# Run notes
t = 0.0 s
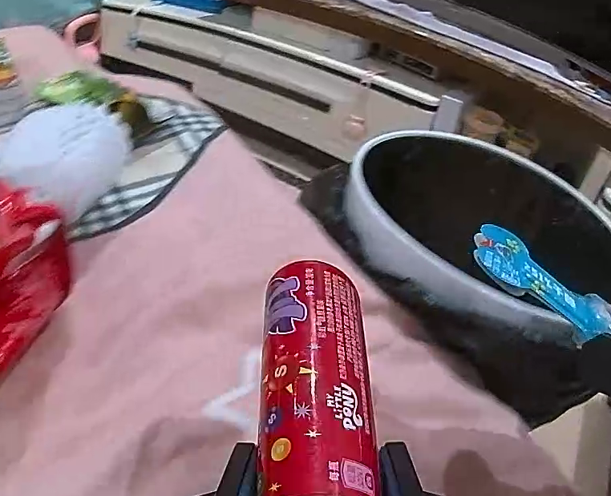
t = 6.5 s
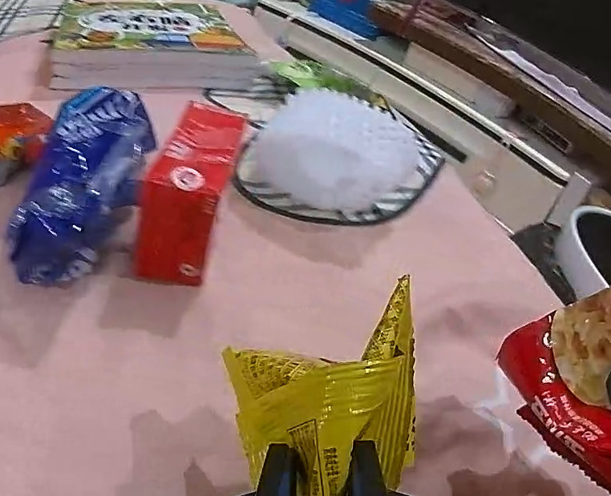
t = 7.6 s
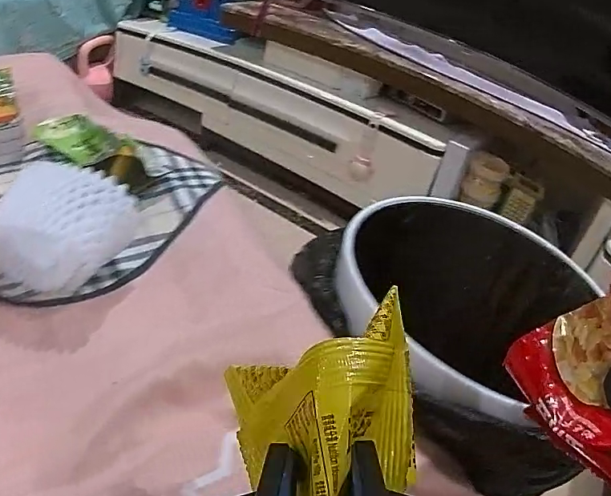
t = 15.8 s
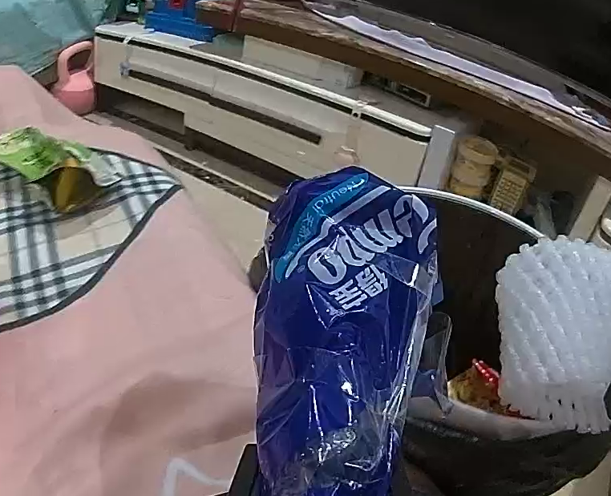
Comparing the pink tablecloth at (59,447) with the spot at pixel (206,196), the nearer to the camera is the pink tablecloth at (59,447).
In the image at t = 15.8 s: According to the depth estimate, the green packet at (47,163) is 28.7 centimeters from the camera.
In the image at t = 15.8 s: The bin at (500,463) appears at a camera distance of 18.0 centimeters.
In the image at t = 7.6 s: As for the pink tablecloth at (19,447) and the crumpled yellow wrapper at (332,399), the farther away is the pink tablecloth.
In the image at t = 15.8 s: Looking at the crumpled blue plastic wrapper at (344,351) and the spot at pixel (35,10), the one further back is the spot at pixel (35,10).
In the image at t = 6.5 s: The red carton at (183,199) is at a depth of 18.0 centimeters.
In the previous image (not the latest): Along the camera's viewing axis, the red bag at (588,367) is 15.0 centimeters out.
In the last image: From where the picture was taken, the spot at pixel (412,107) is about 111.8 centimeters away.
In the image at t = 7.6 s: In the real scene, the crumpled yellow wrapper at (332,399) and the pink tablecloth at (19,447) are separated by 14.9 centimeters, point to point.
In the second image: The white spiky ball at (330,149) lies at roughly 24.1 centimeters from the camera.
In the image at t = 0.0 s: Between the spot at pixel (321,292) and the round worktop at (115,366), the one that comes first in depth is the spot at pixel (321,292).
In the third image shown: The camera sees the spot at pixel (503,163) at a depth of 107.1 centimeters.
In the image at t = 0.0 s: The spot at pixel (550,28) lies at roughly 98.7 centimeters from the camera.
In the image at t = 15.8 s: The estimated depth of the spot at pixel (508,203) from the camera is 105.1 centimeters.
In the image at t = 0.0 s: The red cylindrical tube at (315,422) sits 10.0 centimeters from the camera.
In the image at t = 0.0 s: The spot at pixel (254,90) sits 127.5 centimeters from the camera.
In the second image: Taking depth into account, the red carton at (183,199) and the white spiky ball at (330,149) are 8.9 centimeters apart.
